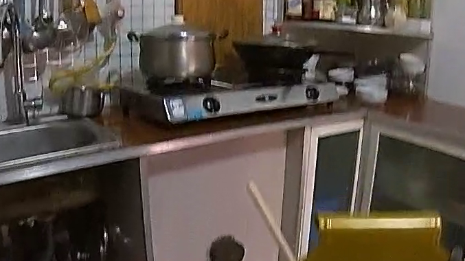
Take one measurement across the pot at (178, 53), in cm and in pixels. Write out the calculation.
Actual span ≈ 29.4 cm
Edges: (139, 65), (226, 34)
Span in pixels = sqrt((226 - 139)^2 + (65 - 34)^2) = 92 px
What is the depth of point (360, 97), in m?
1.723
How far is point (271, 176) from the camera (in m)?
1.451
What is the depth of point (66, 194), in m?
1.054
